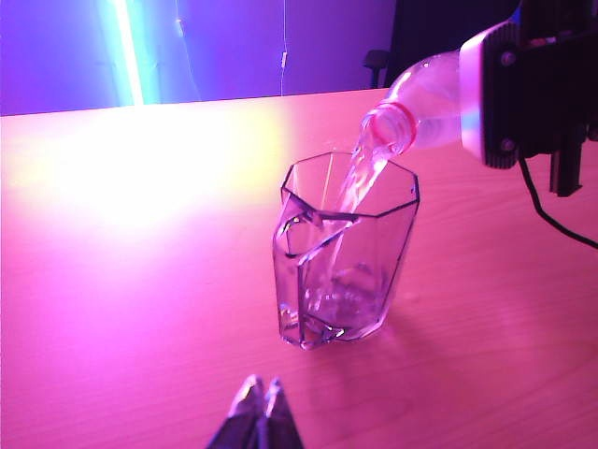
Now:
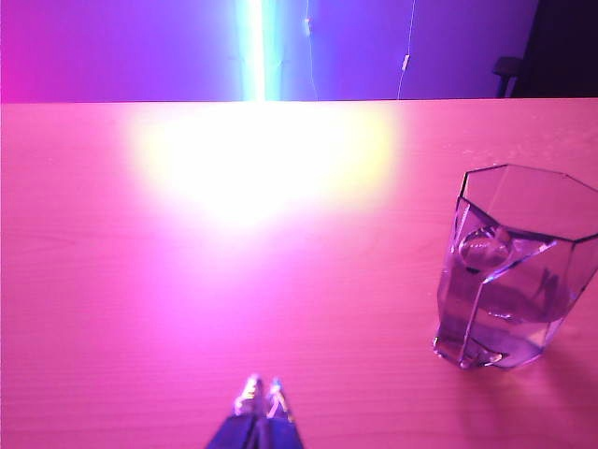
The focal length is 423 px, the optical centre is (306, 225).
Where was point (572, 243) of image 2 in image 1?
[374, 218]
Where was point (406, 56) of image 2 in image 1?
[284, 53]
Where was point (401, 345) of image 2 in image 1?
[257, 337]
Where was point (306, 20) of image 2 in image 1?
[177, 20]
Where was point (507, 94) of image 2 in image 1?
[380, 85]
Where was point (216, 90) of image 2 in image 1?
[90, 96]
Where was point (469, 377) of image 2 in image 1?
[320, 355]
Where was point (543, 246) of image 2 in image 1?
[349, 224]
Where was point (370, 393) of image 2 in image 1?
[224, 390]
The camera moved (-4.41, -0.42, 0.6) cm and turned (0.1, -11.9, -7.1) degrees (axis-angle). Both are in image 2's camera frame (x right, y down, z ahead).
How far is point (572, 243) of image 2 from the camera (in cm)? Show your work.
Match in image 1: (374, 218)
Lens distortion: small
Corrected for the turn = (374, 218) rotated by (-0.1, 11.9, 7.1) degrees = (469, 233)
Parallax in x = 469 - 572 = -103 px
Pixels from centre = 469 - 306 = 163 px
Depth = (focal length × move right - pixels from centre × move ahead) / parallax = (423 × (-4.41) - 163 × 0.6) / (-103) = (-1865.43 - 97.8) / (-103) = -1963.23 / (-103) = 19.1 cm
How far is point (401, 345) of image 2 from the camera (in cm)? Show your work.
Match in image 1: (257, 337)
Lens distortion: small
Corrected for the turn = (257, 337) rotated by (-0.1, 11.9, 7.1) degrees = (331, 336)
Parallax in x = 331 - 401 = -70 px
Pixels from centre = 331 - 306 = 25 px
Depth = (focal length × move right - pixels from centre × move ahead) / parallax = (423 × (-4.41) - 25 × 0.6) / (-70) = (-1865.43 - 15) / (-70) = -1880.43 / (-70) = 26.9 cm
